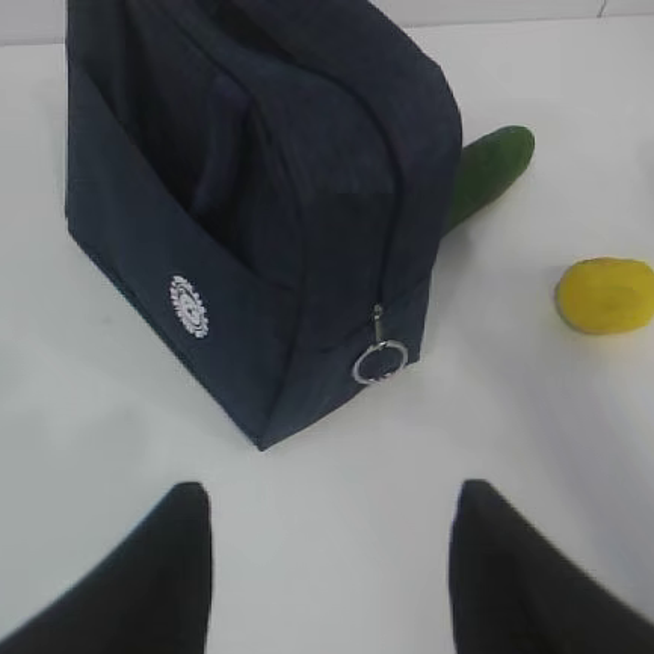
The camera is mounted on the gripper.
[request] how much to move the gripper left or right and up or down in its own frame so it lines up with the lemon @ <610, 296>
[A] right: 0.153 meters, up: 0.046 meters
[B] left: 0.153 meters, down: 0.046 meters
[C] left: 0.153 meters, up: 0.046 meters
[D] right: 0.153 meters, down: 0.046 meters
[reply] [D]
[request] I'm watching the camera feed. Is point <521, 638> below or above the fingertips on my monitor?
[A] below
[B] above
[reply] [A]
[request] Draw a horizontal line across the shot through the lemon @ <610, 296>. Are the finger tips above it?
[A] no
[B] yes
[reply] [A]
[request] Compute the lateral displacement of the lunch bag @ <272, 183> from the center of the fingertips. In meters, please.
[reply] Left: 0.019 meters
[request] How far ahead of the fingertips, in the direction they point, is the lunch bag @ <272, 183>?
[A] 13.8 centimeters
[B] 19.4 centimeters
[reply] [A]
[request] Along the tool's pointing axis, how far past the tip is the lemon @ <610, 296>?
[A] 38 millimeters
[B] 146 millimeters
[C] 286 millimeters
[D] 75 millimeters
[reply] [C]
